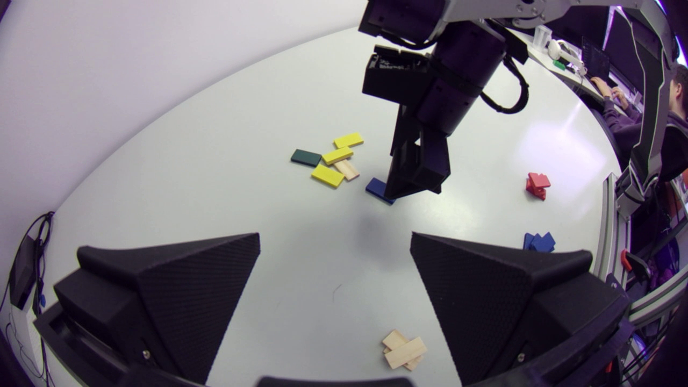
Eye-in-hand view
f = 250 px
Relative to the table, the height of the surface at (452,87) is 17 centimeters.
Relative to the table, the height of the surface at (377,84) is 16 centimeters.
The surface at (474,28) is 22 centimeters above the table.
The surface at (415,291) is 0 centimeters above the table.
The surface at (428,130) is 13 centimeters above the table.
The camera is 27 centimeters above the table.
